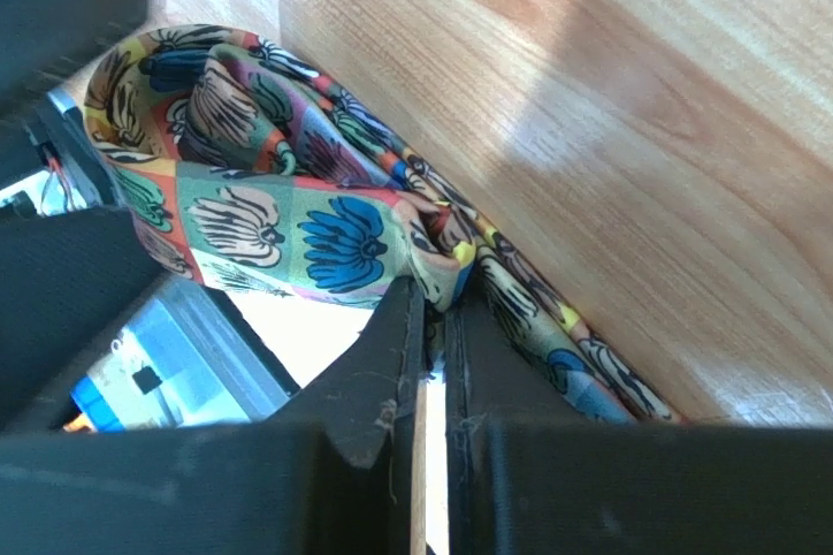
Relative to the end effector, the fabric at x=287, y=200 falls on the left.
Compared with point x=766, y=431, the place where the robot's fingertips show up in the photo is higher.
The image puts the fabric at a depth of 14 cm.
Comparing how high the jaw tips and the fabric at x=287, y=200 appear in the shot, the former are lower.
